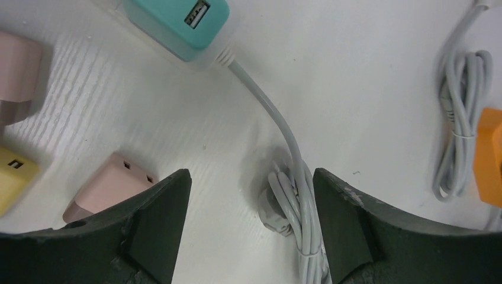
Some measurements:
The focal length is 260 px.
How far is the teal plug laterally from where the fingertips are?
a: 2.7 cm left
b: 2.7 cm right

a

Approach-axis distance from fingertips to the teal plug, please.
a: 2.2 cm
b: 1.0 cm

a

